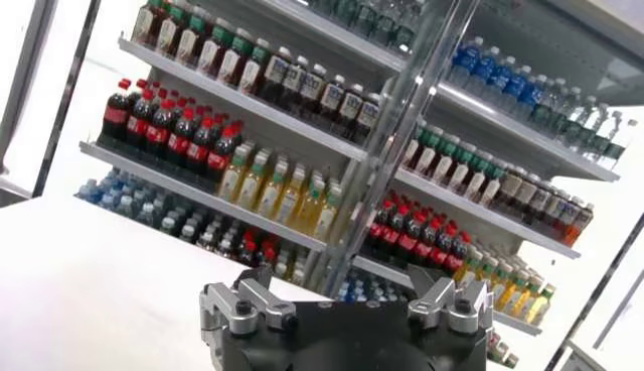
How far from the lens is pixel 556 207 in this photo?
4.322 ft

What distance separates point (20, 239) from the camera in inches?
17.83

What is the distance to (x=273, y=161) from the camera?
1.22m

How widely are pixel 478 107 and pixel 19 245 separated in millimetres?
1275

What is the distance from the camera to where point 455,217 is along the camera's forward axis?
5.252 feet

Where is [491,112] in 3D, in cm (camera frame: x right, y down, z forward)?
(61.1, -28.2, 119.1)

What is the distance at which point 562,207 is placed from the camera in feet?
4.33

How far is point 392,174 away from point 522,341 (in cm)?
143.3

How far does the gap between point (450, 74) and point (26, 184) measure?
2.08m

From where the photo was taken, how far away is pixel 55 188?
1.62m

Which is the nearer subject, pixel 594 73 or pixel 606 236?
pixel 594 73

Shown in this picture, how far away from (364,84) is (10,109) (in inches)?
67.80

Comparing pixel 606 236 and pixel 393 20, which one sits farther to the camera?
pixel 606 236

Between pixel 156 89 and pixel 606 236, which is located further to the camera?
pixel 606 236

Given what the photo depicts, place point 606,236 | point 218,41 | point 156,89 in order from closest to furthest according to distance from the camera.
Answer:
point 218,41, point 156,89, point 606,236

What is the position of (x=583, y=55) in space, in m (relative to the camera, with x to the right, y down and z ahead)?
(0.948, -0.489, 1.194)

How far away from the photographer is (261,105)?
1.11 m

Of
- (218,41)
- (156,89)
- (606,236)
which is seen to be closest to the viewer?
(218,41)

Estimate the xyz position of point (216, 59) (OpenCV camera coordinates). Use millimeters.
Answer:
(-354, -439, 1112)

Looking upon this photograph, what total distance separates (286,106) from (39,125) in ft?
4.55

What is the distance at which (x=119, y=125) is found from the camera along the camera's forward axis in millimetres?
1094

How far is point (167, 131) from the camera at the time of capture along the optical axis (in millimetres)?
1111

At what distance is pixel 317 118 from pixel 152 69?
75.7cm
